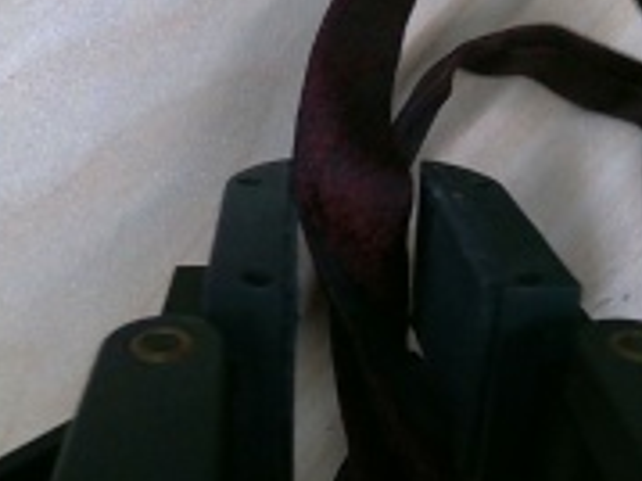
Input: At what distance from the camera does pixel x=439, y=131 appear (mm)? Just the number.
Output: 116
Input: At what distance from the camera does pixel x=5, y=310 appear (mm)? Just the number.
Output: 119
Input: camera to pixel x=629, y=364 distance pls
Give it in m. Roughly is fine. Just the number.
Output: 0.07
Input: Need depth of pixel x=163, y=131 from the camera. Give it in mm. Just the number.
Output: 117
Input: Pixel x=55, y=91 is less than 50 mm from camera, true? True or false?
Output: False.
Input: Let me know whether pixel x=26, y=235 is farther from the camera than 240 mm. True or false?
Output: False.
